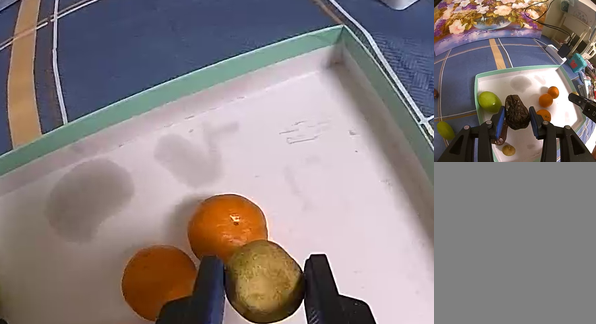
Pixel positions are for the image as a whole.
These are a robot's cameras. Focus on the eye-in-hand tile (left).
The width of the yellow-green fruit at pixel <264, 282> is 24 mm.
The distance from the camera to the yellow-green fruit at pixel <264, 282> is 107 mm.
